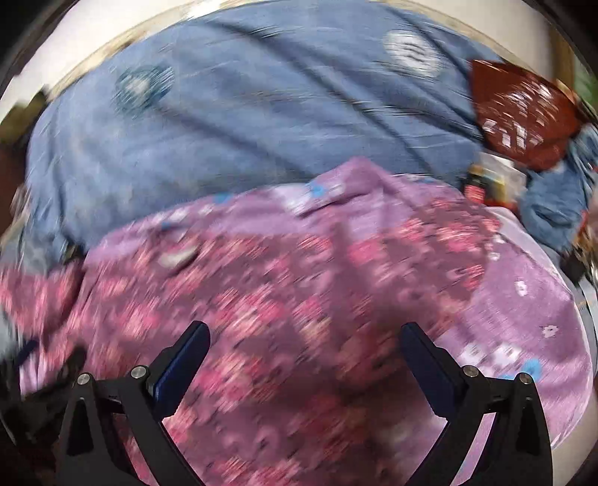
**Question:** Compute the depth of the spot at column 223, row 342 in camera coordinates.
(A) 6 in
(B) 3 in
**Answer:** (A) 6 in

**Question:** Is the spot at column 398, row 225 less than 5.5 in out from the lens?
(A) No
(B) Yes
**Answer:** (A) No

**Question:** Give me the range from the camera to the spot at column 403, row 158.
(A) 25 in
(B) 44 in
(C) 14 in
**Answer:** (C) 14 in

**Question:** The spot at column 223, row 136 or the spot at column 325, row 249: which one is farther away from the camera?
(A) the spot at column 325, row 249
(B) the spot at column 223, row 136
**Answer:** (B) the spot at column 223, row 136

